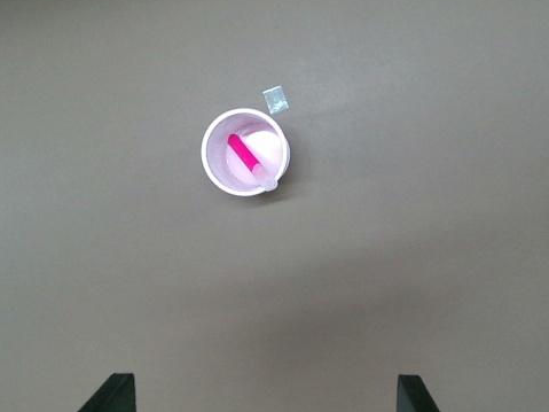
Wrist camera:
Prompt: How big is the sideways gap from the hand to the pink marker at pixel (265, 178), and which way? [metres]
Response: 0.022 to the left

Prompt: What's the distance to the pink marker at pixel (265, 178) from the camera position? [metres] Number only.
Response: 0.469

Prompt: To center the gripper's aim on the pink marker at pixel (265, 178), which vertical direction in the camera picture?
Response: up

